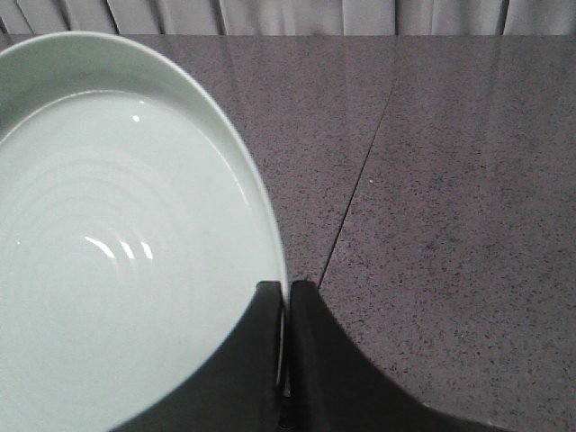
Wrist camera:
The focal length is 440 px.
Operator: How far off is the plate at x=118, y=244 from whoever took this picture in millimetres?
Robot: 162 mm
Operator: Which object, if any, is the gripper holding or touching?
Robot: A pale plate, by its rim
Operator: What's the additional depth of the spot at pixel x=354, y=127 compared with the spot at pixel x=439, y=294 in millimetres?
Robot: 208 mm
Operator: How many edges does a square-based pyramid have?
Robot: Eight edges
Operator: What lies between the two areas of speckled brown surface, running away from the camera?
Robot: A thin dark seam
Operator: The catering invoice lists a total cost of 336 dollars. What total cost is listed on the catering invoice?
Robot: 336 dollars
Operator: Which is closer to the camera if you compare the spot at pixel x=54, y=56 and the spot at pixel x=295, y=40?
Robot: the spot at pixel x=54, y=56
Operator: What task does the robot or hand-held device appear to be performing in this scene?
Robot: It appears to be handling a plate above a speckled surface.
